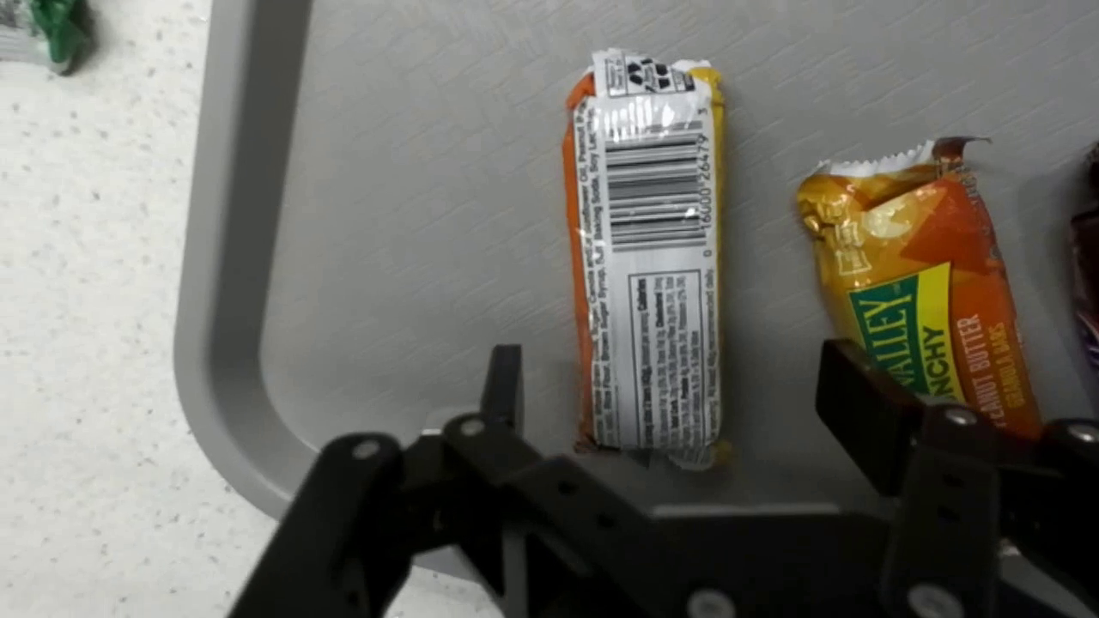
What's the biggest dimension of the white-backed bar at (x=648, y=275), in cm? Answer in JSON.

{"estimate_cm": 11}

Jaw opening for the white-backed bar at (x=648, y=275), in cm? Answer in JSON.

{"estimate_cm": 4}

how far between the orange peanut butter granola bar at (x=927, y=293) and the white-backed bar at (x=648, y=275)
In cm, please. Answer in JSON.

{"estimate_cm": 7}

